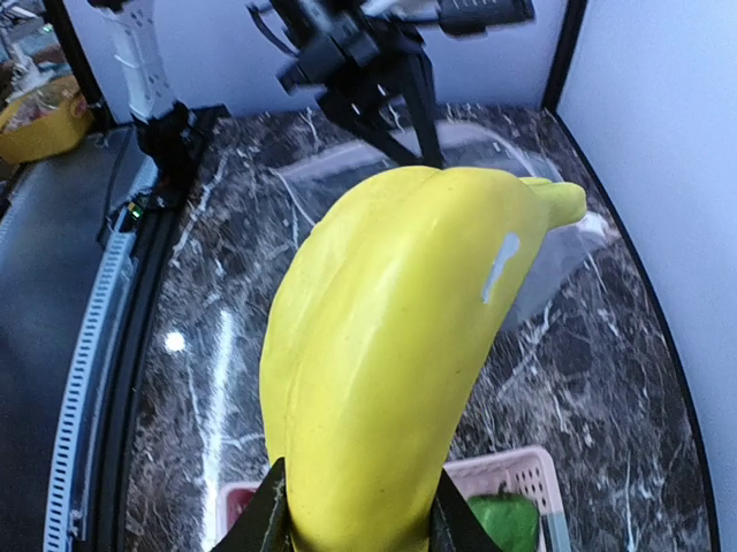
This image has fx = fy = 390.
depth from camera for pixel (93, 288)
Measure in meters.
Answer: Its depth is about 0.508 m.
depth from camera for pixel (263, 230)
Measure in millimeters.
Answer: I'd estimate 558 mm.
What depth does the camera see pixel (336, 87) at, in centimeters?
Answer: About 22.0 cm.
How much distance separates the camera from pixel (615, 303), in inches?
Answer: Around 18.5 in.
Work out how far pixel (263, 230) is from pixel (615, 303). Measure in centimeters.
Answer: Roughly 51.4 cm in a straight line.
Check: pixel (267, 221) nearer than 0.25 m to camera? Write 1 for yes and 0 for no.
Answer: 0
